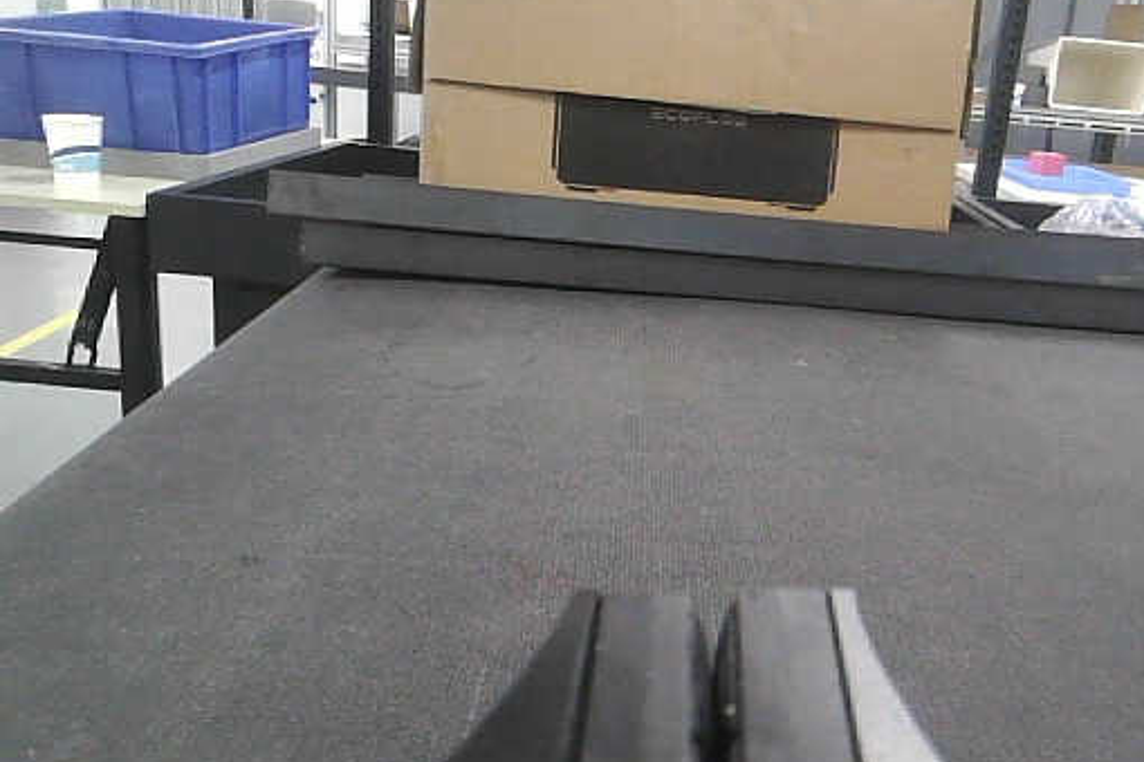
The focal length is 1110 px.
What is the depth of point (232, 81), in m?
1.500
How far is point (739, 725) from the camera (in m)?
0.090
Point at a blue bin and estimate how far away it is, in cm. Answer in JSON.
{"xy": [155, 79], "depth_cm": 141.1}
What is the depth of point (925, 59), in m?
0.925
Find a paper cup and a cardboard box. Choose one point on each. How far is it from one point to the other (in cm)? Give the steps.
Paper cup: at (72, 140), depth: about 133.7 cm
Cardboard box: at (685, 68), depth: about 91.3 cm
Gap in the image plane: about 73.5 cm
Depth gap = 133.7 - 91.3 = 42.4 cm
Straight-line distance = sqrt(gap in the image plane^2 + depth gap^2) = sqrt(73.5^2 + 42.4^2) = 84.9 cm
